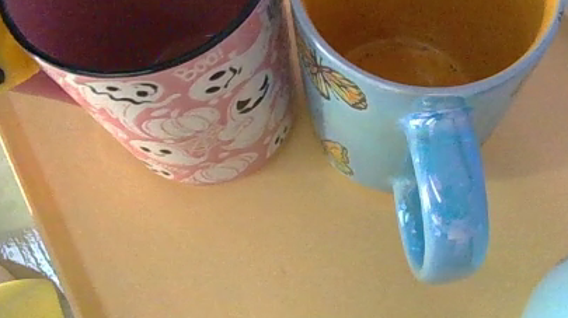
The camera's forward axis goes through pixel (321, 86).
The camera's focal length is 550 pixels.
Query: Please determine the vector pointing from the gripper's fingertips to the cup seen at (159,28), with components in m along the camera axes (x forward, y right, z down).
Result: [0.166, -0.078, -0.064]
